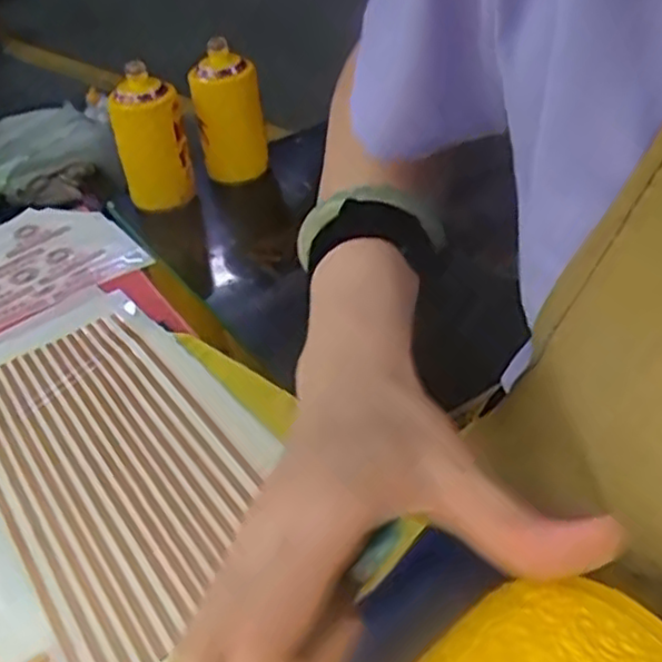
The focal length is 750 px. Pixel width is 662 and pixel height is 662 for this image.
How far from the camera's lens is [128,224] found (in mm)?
1080

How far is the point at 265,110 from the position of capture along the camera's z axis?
1113mm

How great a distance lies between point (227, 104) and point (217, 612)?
980 millimetres

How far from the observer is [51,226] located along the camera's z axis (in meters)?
0.680

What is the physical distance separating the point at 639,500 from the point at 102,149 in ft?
4.969

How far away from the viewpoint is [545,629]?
223 mm

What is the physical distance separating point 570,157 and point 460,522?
12.2 cm

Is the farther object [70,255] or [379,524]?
[70,255]

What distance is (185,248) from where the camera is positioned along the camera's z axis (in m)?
1.035

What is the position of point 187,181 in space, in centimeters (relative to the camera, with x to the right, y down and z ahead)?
(-20.1, -20.8, 104.3)

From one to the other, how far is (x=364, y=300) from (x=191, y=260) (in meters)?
0.753

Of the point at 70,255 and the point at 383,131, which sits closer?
the point at 383,131

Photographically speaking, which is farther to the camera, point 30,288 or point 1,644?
point 30,288

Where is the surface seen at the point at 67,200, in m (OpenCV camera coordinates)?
(-0.538, -0.265, 1.514)

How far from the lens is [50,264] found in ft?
2.034

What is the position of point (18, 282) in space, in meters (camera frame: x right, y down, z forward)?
(-0.256, -0.040, 0.605)

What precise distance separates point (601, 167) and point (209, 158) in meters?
0.919

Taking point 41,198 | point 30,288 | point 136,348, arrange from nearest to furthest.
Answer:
point 136,348 → point 30,288 → point 41,198

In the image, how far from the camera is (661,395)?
9.19 inches

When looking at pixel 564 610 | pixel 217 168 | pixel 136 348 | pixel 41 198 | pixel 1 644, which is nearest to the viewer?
pixel 564 610

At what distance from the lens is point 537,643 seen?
0.714 feet

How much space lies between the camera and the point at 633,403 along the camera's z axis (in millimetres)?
242

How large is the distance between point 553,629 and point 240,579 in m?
0.094
